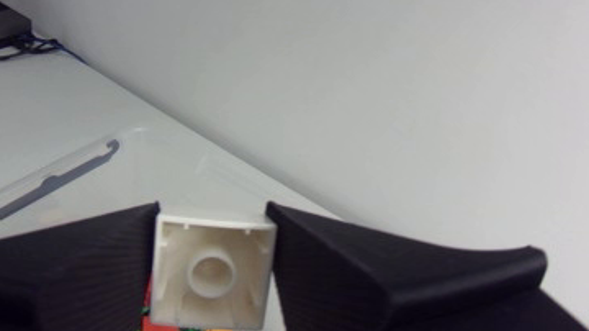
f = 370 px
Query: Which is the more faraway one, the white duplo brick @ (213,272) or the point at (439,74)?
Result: Farther: the point at (439,74)
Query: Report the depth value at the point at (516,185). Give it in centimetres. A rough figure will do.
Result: About 42 cm from the camera.
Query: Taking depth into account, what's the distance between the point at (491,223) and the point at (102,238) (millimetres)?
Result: Close to 502 mm.
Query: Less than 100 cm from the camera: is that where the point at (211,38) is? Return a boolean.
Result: True
